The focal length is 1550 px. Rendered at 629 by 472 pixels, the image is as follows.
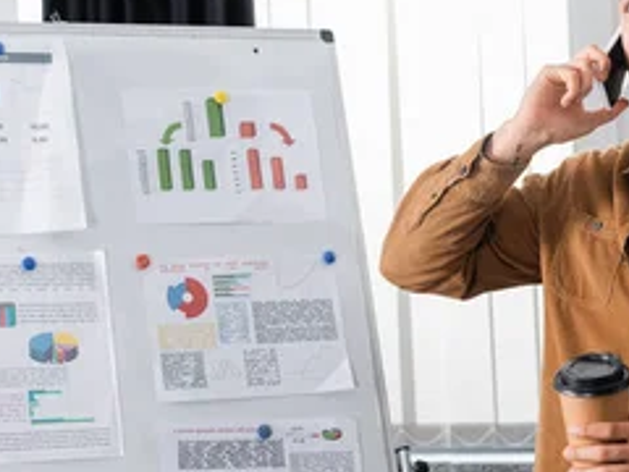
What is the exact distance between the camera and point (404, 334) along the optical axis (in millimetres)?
3376

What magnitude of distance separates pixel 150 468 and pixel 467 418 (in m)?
1.31

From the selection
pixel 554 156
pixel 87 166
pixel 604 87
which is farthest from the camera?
pixel 554 156

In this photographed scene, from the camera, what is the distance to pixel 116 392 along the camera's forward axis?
216 cm

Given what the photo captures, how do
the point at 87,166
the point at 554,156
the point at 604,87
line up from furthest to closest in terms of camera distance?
the point at 554,156
the point at 87,166
the point at 604,87

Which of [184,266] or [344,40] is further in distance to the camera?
[344,40]

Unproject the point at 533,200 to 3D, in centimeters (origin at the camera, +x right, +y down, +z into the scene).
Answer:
(28, -5, 200)

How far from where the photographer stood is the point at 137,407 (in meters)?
2.16

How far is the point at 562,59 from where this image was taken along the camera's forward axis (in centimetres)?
328

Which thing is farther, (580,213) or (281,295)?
(281,295)

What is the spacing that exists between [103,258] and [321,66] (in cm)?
48

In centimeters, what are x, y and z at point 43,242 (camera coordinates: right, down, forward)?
(-38, 1, 219)

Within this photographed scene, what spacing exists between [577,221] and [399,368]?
1500 mm

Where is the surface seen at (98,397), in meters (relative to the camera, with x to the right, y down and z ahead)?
(-0.30, 0.22, 2.15)

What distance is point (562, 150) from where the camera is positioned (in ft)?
10.7

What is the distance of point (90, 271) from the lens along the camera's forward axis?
2.19 m

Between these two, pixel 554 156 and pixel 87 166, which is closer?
pixel 87 166

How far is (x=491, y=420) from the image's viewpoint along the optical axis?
3314mm

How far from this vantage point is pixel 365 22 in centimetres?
344

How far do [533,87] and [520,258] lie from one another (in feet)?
0.88

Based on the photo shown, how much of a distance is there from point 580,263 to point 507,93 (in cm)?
146

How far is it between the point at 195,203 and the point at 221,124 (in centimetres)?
13

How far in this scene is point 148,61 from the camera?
2.33 m
